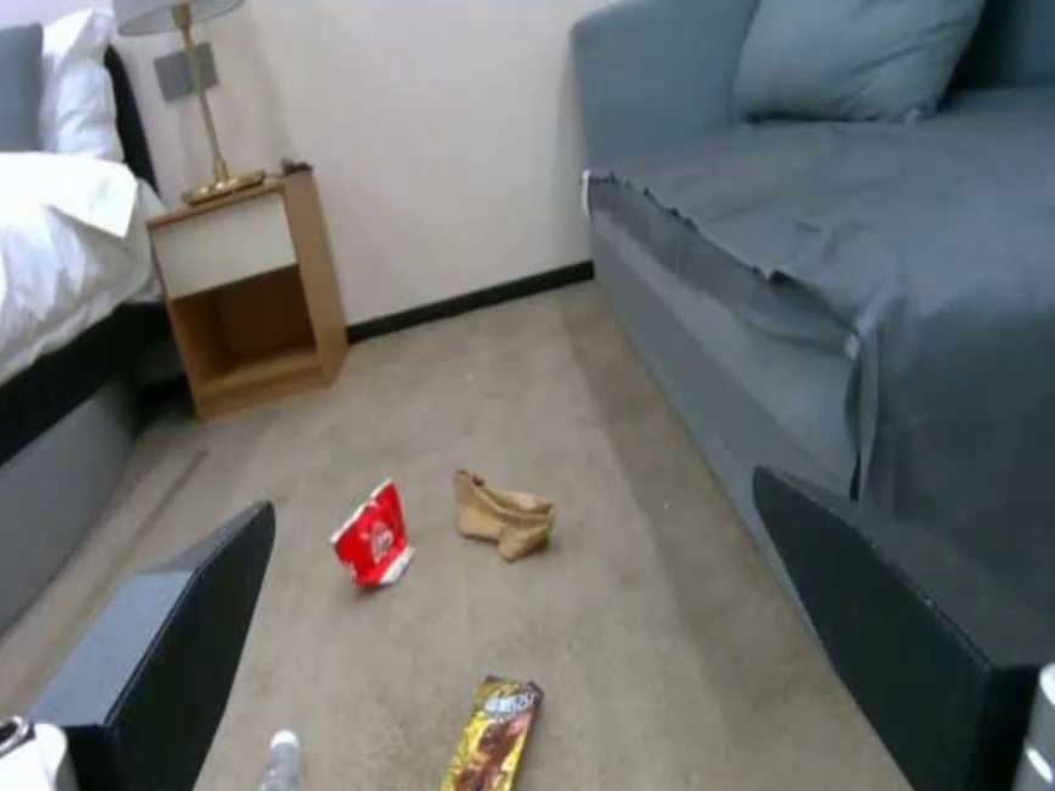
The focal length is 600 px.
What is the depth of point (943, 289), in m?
0.43
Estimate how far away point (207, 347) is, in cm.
178.7
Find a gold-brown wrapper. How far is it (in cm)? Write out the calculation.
Location: (478, 780)
Opposite edges: (449, 765), (511, 790)
Apparent span = sqrt((511 - 449)^2 + (790 - 765)^2) = 67 px
Physical span: about 6.8 cm
Depth = focal length * physical span / apparent span = 600 * 6.8 / 67 = 60.9 cm
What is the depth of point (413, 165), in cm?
184.6
